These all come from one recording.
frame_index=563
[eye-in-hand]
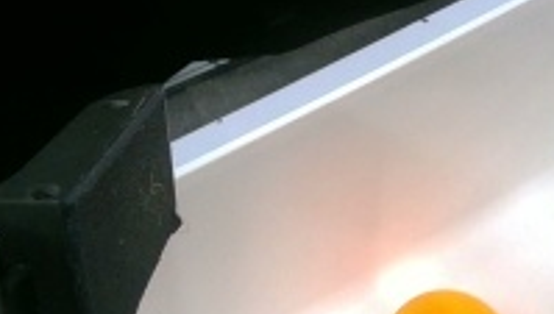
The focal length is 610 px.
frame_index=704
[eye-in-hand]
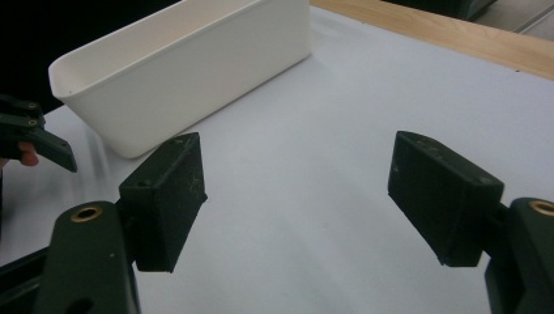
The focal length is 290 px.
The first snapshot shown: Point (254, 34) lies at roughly 122.7 cm from the camera.
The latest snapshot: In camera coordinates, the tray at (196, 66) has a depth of 28.4 cm.
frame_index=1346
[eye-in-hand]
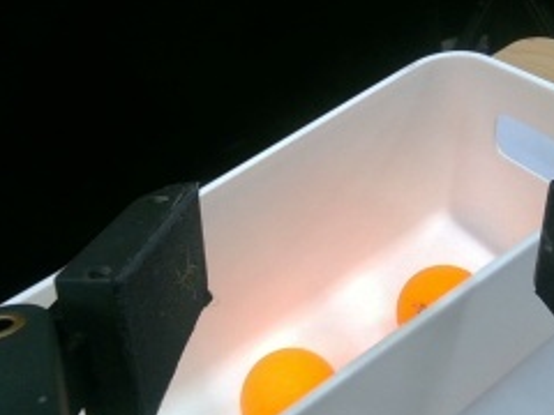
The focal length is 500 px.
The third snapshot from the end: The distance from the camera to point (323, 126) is 17.2 cm.
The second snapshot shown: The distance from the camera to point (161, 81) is 27.2 cm.
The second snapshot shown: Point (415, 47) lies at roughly 34.1 cm from the camera.
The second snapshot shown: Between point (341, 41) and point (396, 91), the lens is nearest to point (396, 91).
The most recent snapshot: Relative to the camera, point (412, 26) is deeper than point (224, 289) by 97.2 cm.
